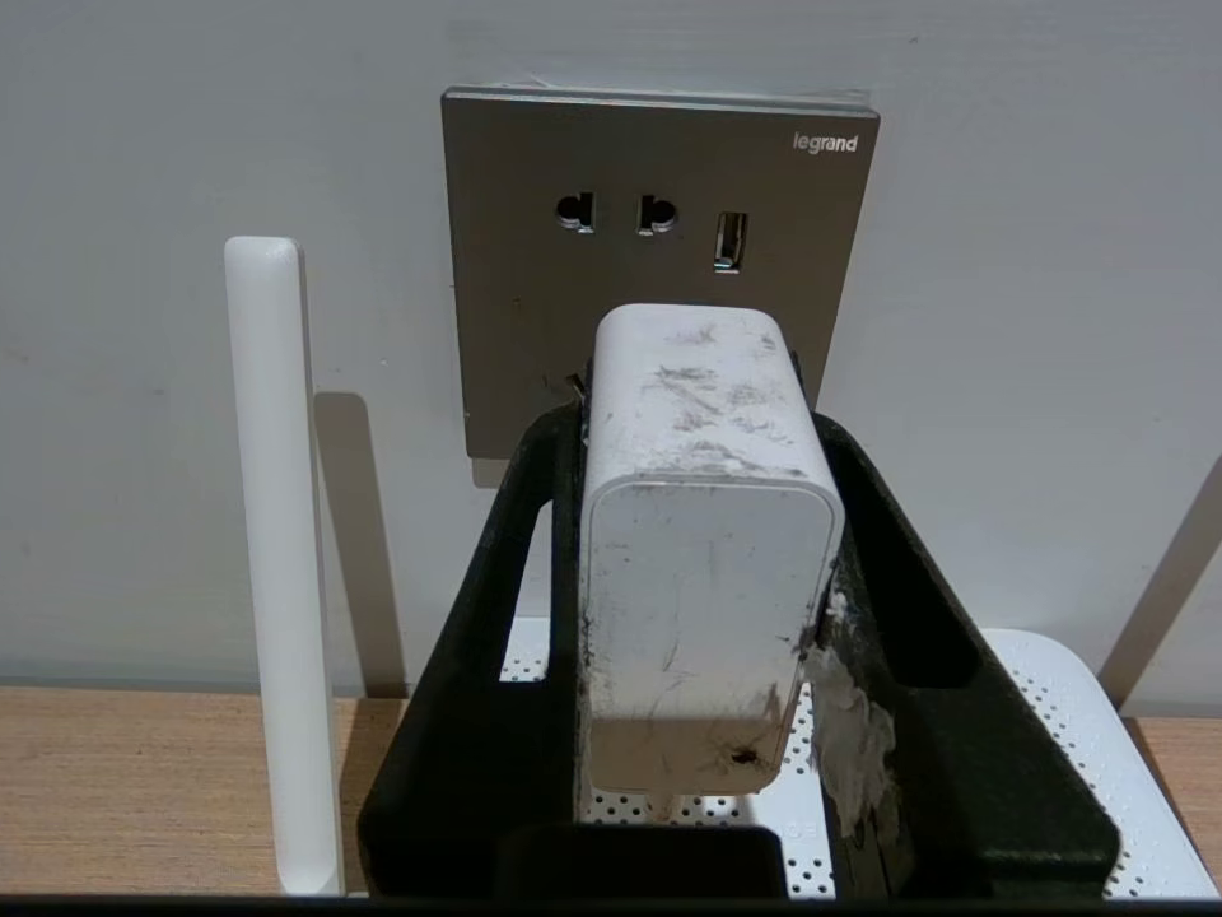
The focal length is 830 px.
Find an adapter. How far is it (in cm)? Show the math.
Pixel: (708, 559)
Endpoints: (581, 551), (836, 560)
Span in pixels = sqrt((836 - 581)**2 + (560 - 551)**2) = 255 px
Real span ~ 3.1 cm
Depth = focal length * real span / span in pixels = 830 * 3.1 / 255 = 10.1 cm
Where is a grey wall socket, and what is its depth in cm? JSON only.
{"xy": [612, 167], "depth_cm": 16.4}
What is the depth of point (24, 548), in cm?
23.5
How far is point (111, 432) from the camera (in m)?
0.212
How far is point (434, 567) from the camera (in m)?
0.240
